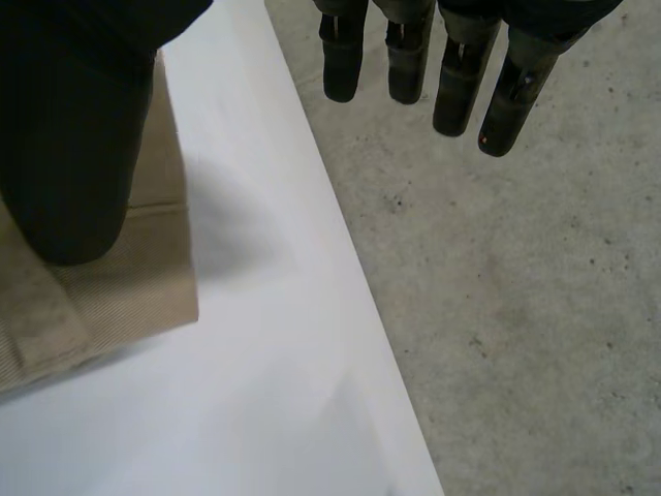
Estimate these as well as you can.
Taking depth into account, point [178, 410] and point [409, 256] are 16 inches apart.
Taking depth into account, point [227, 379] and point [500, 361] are 16 inches apart.
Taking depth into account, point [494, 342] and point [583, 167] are 9 inches apart.
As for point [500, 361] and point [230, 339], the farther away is point [500, 361].
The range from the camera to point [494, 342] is 20 inches.
